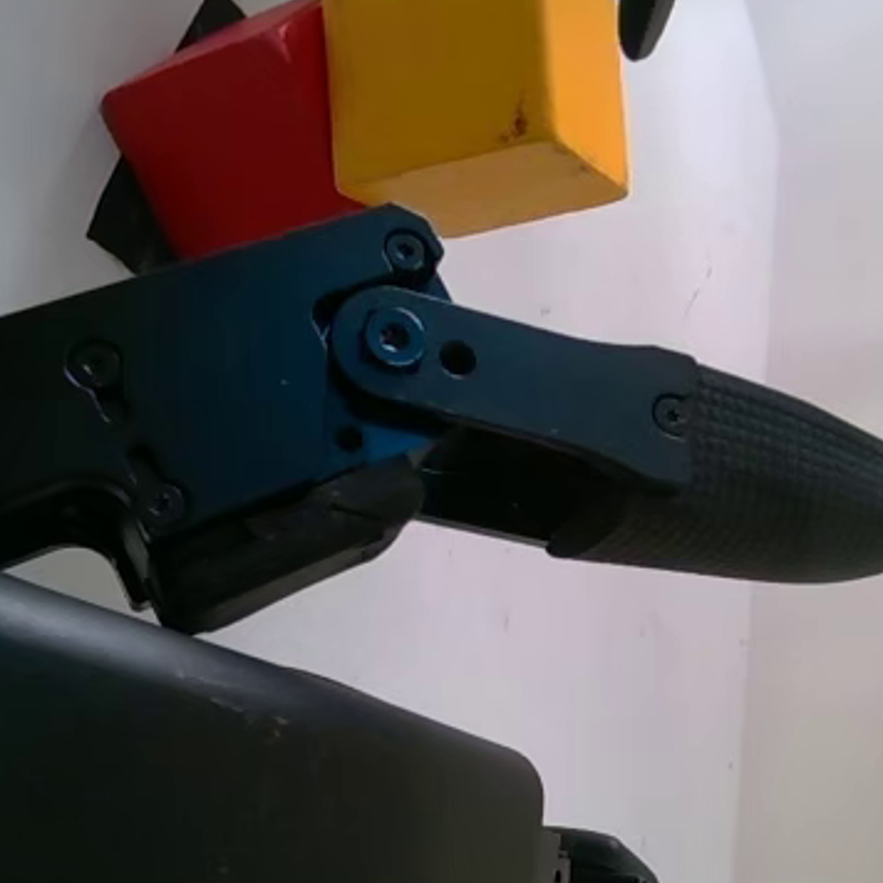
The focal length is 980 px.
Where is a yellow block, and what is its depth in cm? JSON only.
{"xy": [472, 33], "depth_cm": 17.3}
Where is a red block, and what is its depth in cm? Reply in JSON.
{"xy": [224, 127], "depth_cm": 19.1}
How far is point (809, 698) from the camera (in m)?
0.704
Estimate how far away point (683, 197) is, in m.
0.565
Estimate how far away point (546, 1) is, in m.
0.169
